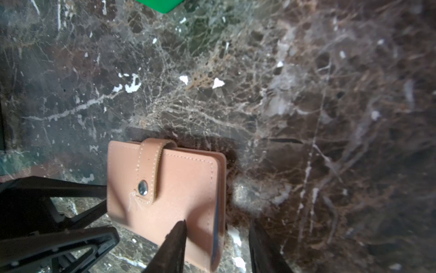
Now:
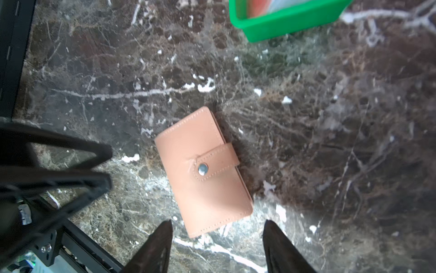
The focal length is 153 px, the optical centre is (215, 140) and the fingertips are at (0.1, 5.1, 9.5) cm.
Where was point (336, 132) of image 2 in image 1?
[287, 118]
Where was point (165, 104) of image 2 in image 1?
[102, 115]
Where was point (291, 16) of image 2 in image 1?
out of view
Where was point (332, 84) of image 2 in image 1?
[273, 45]
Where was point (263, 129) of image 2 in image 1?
[198, 128]
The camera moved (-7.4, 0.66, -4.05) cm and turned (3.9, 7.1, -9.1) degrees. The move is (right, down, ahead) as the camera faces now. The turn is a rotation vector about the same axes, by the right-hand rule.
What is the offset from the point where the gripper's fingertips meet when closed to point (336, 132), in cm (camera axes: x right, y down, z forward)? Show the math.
Same point in image 1: (287, 118)
Lens distortion: small
Corrected for the turn = (287, 118) rotated by (-3.9, -7.1, 9.1) degrees = (266, 139)
Parallax in x = 266 - 336 = -70 px
Pixels from centre = 266 - 215 = 51 px
Depth = (focal length × move right - pixels from centre × move ahead) / parallax = (153 × (-7.4) - 51 × (-4.05)) / (-70) = (-1132.2 - (-206.55)) / (-70) = -925.65 / (-70) = 13.2 cm
Right of the camera = (x - centre x) × depth / focal length = (336 - 215) × 13.2 / 153 = 10.4 cm
Down from the camera = (y - centre y) × depth / focal length = (132 - 140) × 13.2 / 153 = -0.7 cm
From the fingertips = (right, down, depth) - fingertips = (10.4, -0.7, 13.2) - (0.1, 5.1, 9.5) = (10.3, -5.8, 3.7) cm
Between the fingers? no
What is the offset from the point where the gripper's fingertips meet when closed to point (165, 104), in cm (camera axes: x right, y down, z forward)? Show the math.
Same point in image 1: (102, 115)
Lens distortion: small
Corrected for the turn = (102, 115) rotated by (-3.9, -7.1, 9.1) degrees = (77, 103)
Parallax in x = 77 - 165 = -88 px
Pixels from centre = 77 - 215 = -138 px
Depth = (focal length × move right - pixels from centre × move ahead) / parallax = (153 × (-7.4) - (-138) × (-4.05)) / (-88) = (-1132.2 - 558.9) / (-88) = -1691.1 / (-88) = 19.2 cm
Right of the camera ≈ -6.3 cm
Down from the camera ≈ -4.2 cm
From the fingertips = (right, down, depth) - fingertips = (-6.3, -4.2, 19.2) - (0.1, 5.1, 9.5) = (-6.4, -9.3, 9.7) cm
Between the fingers? no
